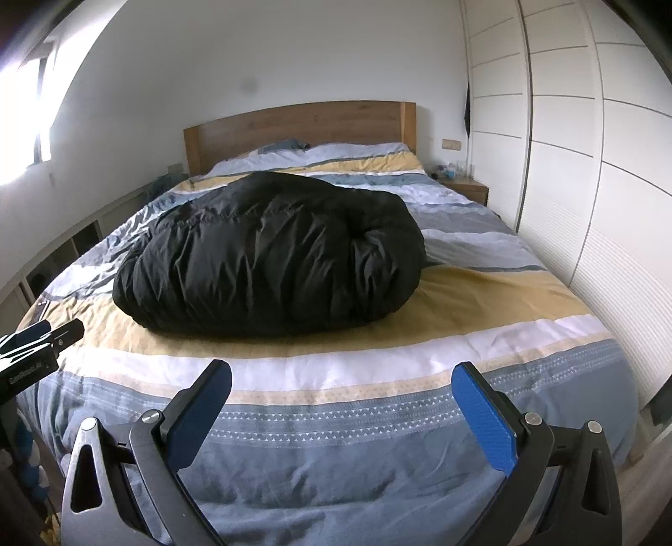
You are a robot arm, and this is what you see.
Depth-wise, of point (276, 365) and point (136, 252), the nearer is point (276, 365).
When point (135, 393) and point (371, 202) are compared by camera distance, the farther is point (371, 202).
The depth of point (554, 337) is 30.6 cm.
